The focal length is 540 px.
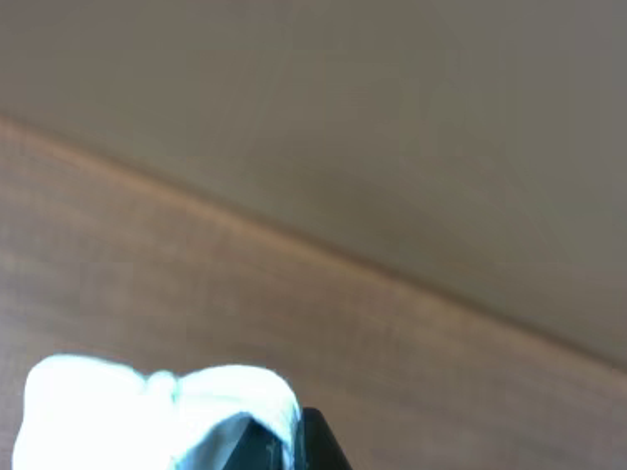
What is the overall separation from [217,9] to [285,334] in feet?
0.66

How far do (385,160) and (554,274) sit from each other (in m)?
0.16

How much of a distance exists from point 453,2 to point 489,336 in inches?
10.64

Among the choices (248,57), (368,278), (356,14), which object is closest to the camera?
(356,14)

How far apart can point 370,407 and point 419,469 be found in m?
0.05

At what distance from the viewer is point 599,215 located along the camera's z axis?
32.6 cm

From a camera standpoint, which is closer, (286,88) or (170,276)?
(286,88)

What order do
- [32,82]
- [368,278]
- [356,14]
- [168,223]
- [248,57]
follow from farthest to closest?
1. [368,278]
2. [168,223]
3. [32,82]
4. [248,57]
5. [356,14]

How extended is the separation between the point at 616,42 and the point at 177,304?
26.8 cm

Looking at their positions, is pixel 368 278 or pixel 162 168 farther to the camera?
pixel 368 278

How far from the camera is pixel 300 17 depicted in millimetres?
255

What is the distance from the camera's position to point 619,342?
43.9 centimetres

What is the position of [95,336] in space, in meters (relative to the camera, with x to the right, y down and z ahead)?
(-0.125, 0.058, 0.304)

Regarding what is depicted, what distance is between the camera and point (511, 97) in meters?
0.27

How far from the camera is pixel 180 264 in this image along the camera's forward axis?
1.145ft

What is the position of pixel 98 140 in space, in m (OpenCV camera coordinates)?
(-0.142, -0.062, 0.351)

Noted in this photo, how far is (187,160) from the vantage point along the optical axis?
1.154 feet

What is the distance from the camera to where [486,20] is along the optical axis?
24.2 centimetres

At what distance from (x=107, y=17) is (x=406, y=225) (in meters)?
0.22

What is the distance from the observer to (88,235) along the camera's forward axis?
0.33m

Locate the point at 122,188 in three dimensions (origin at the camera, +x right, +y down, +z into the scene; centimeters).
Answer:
(-13.0, -3.1, 36.1)

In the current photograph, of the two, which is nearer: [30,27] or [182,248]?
[30,27]

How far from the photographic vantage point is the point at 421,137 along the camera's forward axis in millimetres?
302
